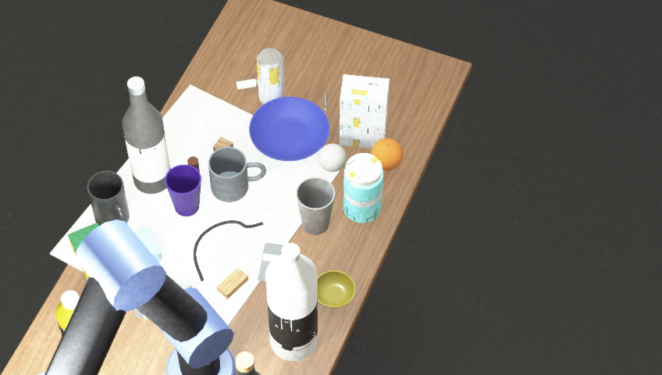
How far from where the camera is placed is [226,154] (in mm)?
2706

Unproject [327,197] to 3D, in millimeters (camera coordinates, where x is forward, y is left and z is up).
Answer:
(2648, 7, -19)

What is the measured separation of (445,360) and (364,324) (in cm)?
20.9

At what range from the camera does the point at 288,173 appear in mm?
2757

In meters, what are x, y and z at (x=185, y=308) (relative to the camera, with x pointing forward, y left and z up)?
(2.227, 0.234, -0.195)

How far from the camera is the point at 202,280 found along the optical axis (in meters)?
2.618

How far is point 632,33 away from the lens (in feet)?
12.408

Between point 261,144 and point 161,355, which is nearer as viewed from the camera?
point 161,355

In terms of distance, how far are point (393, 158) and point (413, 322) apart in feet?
2.204

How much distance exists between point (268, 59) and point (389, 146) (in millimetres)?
297

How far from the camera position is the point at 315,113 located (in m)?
2.817

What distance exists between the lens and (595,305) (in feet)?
10.840

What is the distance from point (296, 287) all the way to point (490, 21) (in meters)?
1.678

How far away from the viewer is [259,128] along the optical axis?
9.198 ft

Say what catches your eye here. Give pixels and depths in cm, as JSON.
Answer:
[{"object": "cup", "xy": [184, 188], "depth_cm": 270.4}]

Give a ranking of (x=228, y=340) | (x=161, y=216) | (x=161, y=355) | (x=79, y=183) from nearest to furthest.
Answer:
(x=228, y=340) → (x=161, y=355) → (x=161, y=216) → (x=79, y=183)

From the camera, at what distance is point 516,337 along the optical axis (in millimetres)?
3256

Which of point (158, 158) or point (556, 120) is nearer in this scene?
point (158, 158)
